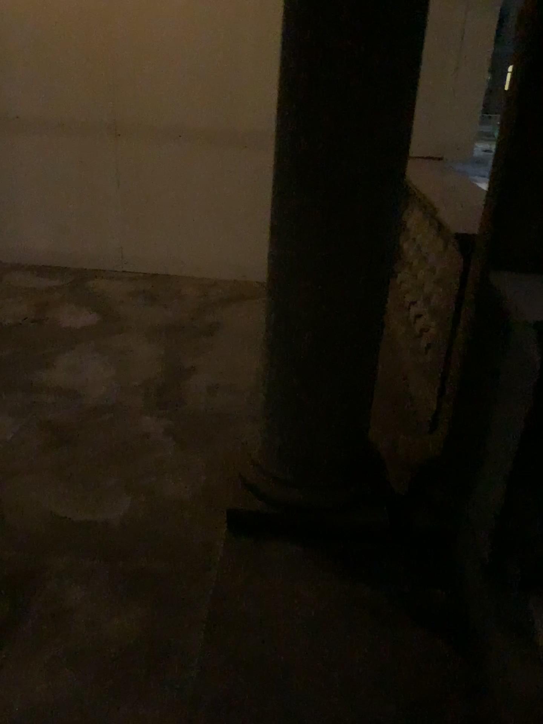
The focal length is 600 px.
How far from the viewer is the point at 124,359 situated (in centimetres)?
341

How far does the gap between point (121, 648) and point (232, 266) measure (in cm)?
346

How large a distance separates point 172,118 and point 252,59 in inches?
27.7

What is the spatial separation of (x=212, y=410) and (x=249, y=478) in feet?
2.49

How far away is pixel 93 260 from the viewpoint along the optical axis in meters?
4.89

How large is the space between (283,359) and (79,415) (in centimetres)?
127

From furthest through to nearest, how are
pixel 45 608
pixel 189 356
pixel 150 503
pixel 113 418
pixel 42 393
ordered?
1. pixel 189 356
2. pixel 42 393
3. pixel 113 418
4. pixel 150 503
5. pixel 45 608

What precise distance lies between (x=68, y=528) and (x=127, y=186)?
3168mm

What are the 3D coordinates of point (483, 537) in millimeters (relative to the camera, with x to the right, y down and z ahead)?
(652, 561, 1835)

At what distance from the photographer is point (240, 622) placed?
177 cm

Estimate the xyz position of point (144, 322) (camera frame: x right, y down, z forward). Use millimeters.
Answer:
(-826, -207, 3928)

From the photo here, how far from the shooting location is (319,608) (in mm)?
1837

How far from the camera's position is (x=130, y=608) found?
1.80 m

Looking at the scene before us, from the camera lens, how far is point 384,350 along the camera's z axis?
3297mm

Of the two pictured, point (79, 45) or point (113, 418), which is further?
point (79, 45)

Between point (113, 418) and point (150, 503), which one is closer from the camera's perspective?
point (150, 503)

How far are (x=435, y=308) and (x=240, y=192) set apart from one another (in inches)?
74.2

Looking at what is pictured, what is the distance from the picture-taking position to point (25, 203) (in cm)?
473

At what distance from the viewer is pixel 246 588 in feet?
6.21

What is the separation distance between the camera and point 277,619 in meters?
1.79

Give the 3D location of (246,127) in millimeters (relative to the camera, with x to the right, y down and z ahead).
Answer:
(-176, -1640, 4336)

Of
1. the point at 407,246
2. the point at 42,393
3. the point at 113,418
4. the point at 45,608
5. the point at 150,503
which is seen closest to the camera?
the point at 45,608

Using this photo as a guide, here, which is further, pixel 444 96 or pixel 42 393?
pixel 444 96
